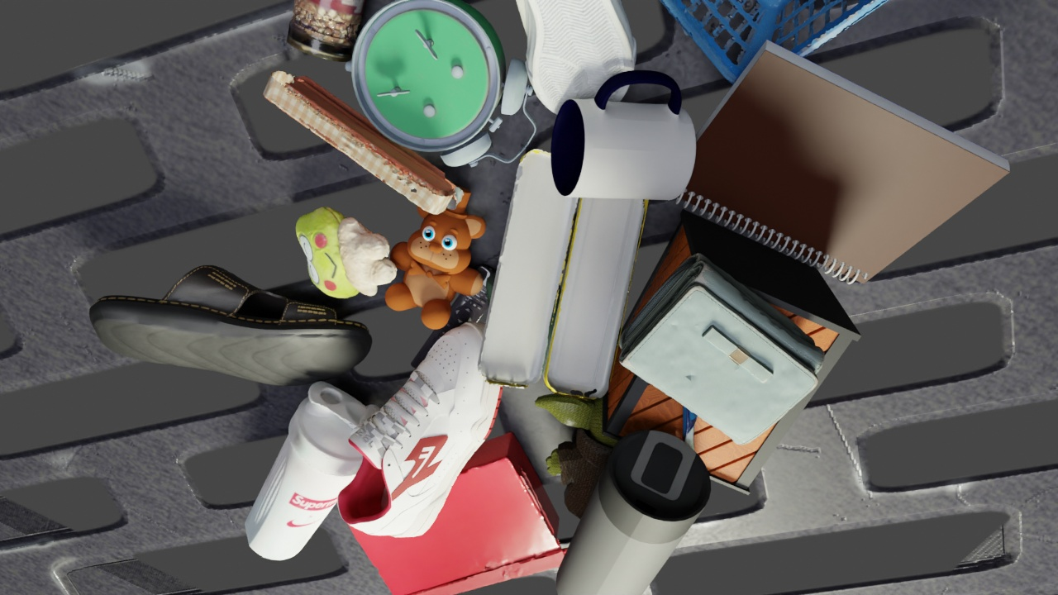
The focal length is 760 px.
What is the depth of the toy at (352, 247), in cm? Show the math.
Opposite edges: (300, 246), (390, 246)
True size ≈ 8.5 cm
Apparent size = 390 - 300 = 90 px
Distance = focal length × true size / apparent size = 760 × 8.5 / 90 = 71.8 cm
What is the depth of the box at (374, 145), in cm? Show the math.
Opposite edges: (270, 76), (455, 207)
True size ≈ 19.5 cm
Apparent size = √((455 - 270)² + (207 - 76)²) = 227 px
Distance = focal length × true size / apparent size = 760 × 19.5 / 227 = 65.3 cm
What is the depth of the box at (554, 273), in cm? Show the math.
Opposite edges: (548, 153), (497, 383)
True size ≈ 21.0 cm
Apparent size = √((548 - 497)² + (383 - 153)²) = 236 px
Distance = focal length × true size / apparent size = 760 × 21.0 / 236 = 67.6 cm
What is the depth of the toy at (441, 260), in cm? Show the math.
Opposite edges: (467, 192), (431, 329)
True size ≈ 13.3 cm
Apparent size = √((467 - 431)² + (329 - 192)²) = 142 px
Distance = focal length × true size / apparent size = 760 × 13.3 / 142 = 71.2 cm
